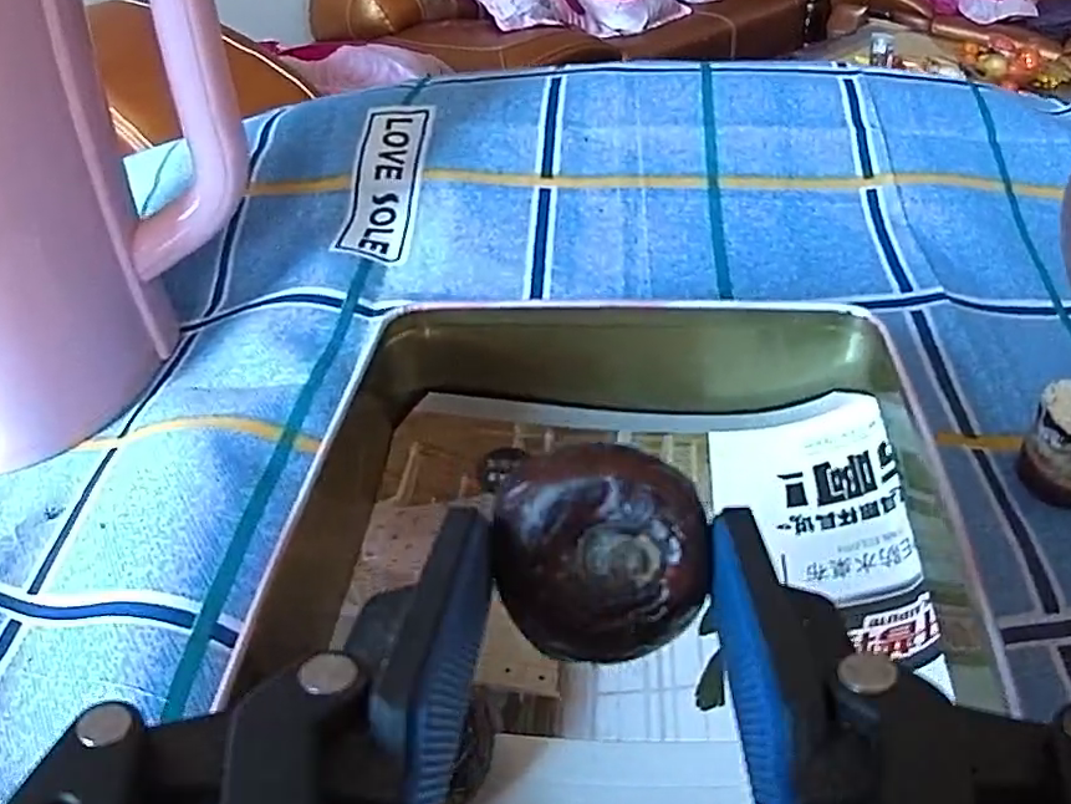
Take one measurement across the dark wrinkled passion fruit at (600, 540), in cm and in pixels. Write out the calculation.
True size ≈ 3.5 cm
Opposite edges: (600, 444), (600, 661)
Apparent size = 661 - 444 = 217 px
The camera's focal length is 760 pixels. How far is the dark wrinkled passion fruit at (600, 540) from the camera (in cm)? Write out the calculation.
Distance from the camera = focal length * true size / apparent size = 760 * 3.5 / 217 = 12.3 cm
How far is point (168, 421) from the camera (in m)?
0.246
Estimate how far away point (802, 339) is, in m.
0.224
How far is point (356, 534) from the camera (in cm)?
20.2
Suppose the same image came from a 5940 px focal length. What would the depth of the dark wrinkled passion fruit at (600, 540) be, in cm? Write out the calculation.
Distance from the camera = focal length * true size / apparent size = 5940 * 3.5 / 217 = 95.8 cm
